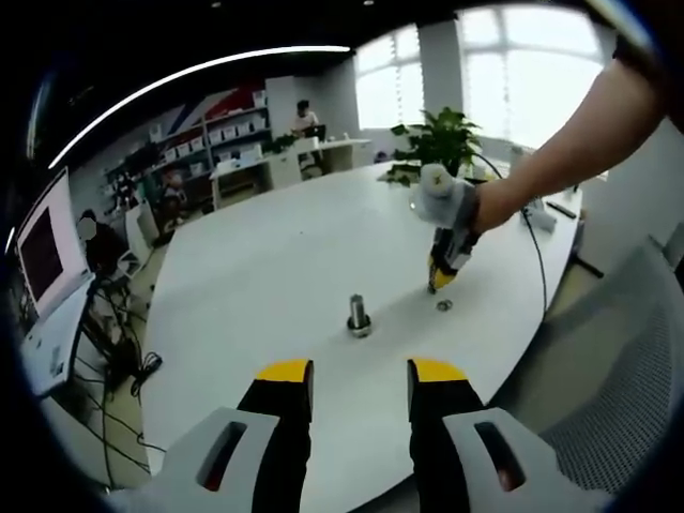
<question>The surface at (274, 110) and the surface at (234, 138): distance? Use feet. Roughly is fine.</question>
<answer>4</answer>
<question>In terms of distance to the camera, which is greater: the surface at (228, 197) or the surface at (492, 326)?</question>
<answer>surface at (228, 197)</answer>
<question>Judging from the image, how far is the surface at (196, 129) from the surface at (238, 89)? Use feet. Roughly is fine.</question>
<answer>4</answer>
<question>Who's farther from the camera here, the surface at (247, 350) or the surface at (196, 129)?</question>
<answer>surface at (196, 129)</answer>
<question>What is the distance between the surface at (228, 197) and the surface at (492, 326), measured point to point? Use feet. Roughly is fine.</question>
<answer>15</answer>
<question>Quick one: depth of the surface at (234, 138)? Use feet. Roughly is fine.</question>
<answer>14</answer>
